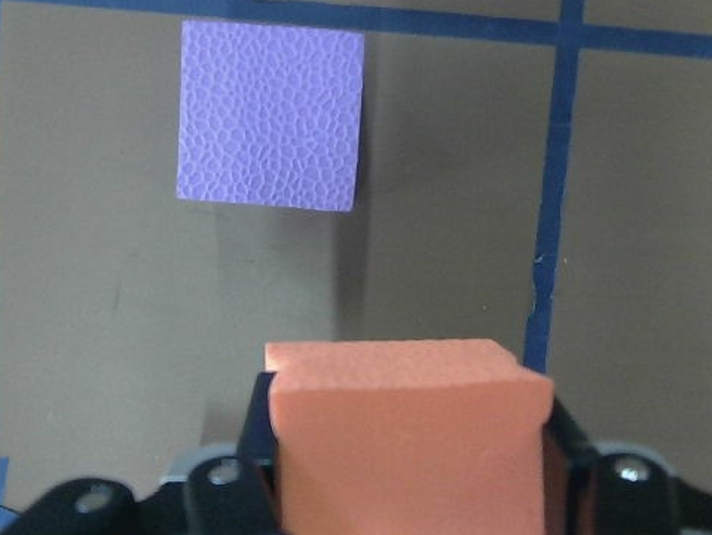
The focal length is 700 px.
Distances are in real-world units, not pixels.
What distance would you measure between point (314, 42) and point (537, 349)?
164mm

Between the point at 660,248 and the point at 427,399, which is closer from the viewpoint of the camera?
the point at 427,399

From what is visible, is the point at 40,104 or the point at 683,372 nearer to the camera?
the point at 40,104

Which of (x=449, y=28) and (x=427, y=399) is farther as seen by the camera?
(x=449, y=28)

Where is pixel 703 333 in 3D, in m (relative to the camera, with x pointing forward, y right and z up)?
(0.306, 0.152, -0.029)

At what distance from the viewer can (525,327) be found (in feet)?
0.995

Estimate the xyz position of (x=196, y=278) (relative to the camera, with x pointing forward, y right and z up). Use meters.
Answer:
(0.297, -0.068, -0.005)

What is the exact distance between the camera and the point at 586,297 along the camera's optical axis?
0.991 ft

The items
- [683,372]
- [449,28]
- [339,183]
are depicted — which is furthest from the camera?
[683,372]

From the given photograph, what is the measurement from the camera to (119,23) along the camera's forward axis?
0.281 m

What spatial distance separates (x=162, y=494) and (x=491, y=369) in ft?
0.222

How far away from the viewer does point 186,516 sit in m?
0.104

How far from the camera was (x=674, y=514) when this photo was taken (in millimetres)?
100

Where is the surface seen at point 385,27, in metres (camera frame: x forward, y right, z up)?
(0.284, 0.012, 0.099)

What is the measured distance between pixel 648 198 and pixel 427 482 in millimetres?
207

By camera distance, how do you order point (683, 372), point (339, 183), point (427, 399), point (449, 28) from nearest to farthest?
point (427, 399) < point (339, 183) < point (449, 28) < point (683, 372)

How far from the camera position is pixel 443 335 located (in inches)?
11.92

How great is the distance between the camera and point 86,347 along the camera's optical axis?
0.984 ft

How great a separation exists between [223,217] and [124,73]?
0.236 ft

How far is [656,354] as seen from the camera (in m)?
0.306

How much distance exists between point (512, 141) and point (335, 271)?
93 millimetres

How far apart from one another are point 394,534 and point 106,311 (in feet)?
0.654

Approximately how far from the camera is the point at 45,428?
30.5 centimetres
